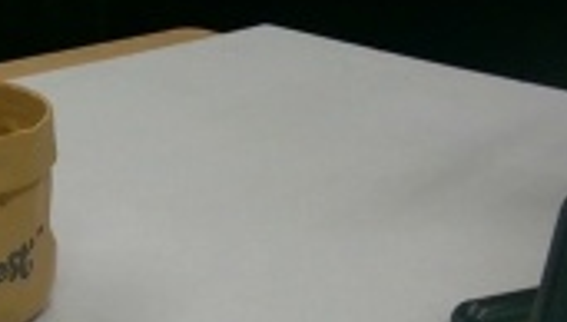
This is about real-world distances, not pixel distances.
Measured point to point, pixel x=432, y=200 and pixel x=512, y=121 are 0.186 metres apart.
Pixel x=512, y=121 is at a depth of 0.563 metres.
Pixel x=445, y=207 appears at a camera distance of 0.395 metres.
